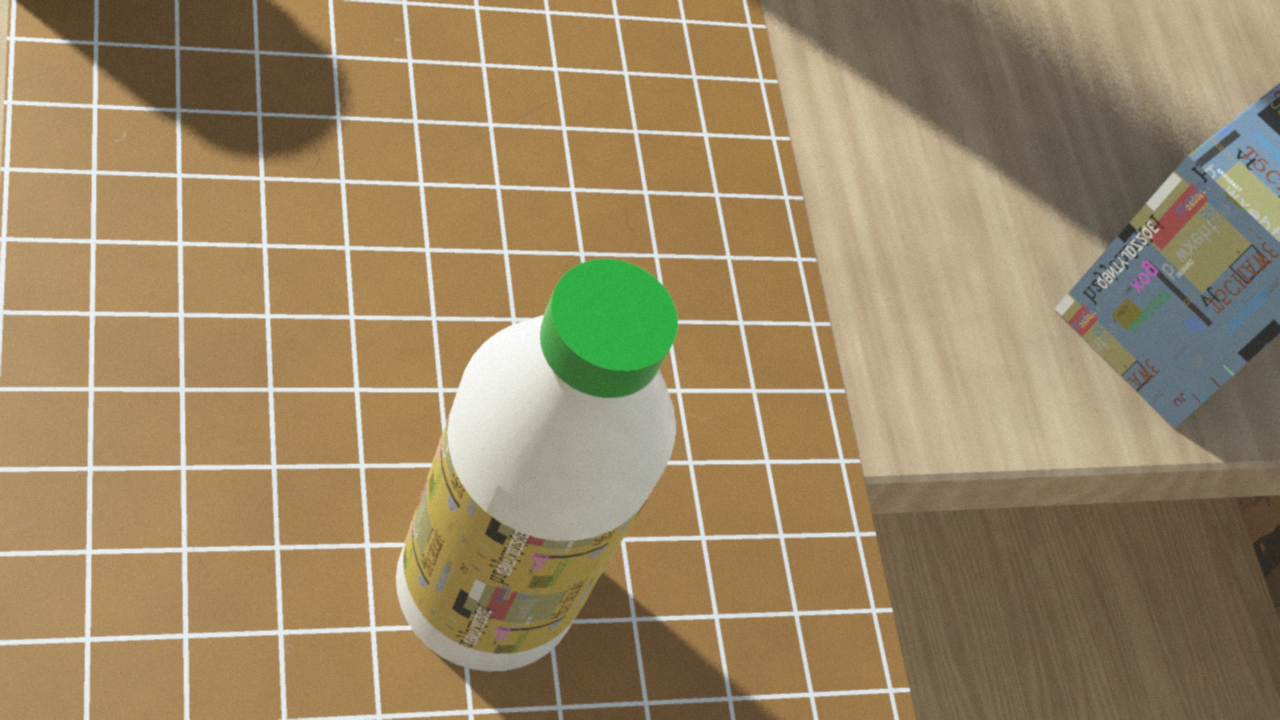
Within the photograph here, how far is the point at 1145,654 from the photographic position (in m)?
1.337

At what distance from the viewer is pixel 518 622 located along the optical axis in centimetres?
48.9

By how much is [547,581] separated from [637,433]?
0.208ft

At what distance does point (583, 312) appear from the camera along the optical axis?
1.315 ft

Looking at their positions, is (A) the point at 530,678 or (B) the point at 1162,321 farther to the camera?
(B) the point at 1162,321

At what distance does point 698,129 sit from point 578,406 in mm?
257

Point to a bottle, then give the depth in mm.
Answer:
[541, 469], 422 mm

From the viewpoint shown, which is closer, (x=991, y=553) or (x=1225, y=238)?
(x=1225, y=238)

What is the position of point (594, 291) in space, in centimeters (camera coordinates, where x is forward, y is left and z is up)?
(40.4, 1.0, 1.6)

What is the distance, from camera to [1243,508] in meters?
1.426

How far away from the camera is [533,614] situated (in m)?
0.485

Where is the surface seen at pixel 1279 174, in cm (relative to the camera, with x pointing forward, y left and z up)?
(57.4, -20.9, 6.1)

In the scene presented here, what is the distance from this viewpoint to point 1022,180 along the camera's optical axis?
2.222 ft

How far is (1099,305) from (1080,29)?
15.3 cm

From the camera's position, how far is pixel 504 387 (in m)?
0.423

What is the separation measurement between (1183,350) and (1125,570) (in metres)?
0.800

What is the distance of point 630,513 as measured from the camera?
1.462 feet

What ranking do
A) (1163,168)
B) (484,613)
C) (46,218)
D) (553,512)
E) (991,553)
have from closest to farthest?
(553,512)
(484,613)
(46,218)
(1163,168)
(991,553)
